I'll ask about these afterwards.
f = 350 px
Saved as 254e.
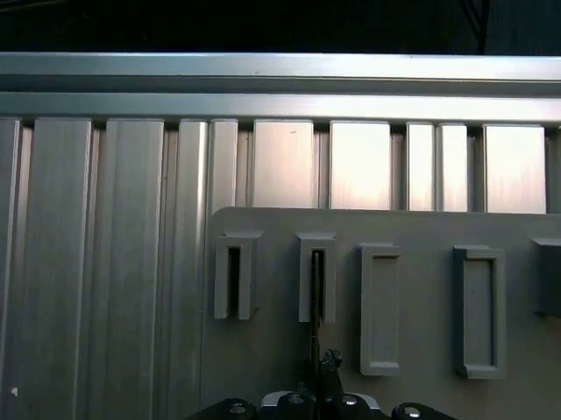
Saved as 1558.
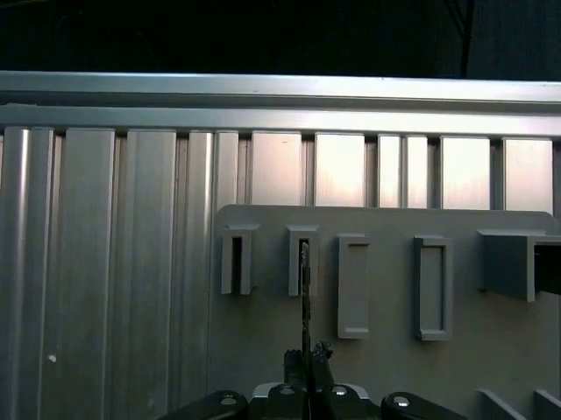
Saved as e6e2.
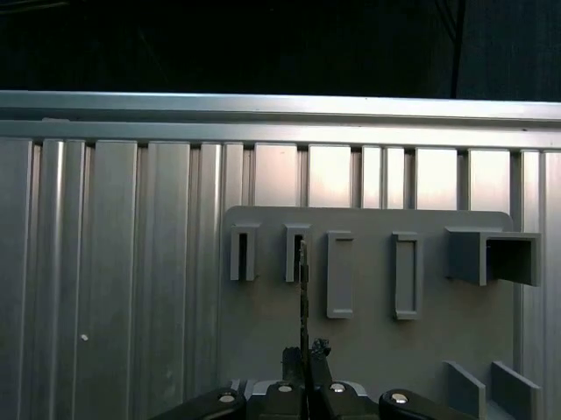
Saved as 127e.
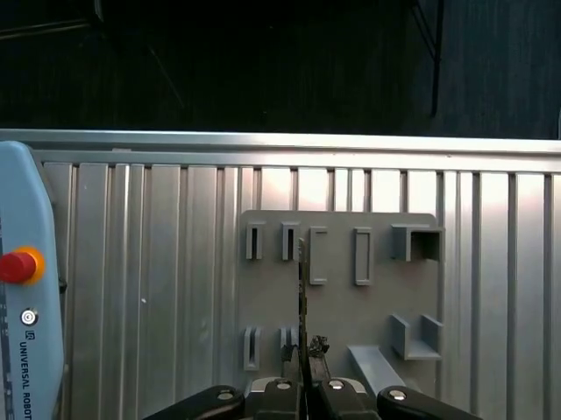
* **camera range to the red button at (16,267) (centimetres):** 31.0
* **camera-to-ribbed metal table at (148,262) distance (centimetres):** 36.9
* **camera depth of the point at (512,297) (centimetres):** 37.1
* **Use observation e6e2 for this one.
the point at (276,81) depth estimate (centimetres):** 104.7
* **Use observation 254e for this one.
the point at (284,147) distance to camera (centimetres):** 17.9
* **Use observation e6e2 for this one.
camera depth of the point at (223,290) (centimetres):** 24.9
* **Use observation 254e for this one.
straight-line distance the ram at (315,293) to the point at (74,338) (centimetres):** 12.6
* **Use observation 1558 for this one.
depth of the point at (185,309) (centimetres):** 21.3
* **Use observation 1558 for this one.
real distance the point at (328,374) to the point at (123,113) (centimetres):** 19.2
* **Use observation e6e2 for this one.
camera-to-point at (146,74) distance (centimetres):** 105.5
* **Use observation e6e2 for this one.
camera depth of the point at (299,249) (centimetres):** 23.6
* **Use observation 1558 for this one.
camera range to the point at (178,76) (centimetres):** 21.9
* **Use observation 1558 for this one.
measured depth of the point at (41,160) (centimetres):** 21.8
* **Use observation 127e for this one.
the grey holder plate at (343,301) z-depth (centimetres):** 36.3
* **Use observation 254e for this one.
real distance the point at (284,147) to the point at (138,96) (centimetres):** 8.2
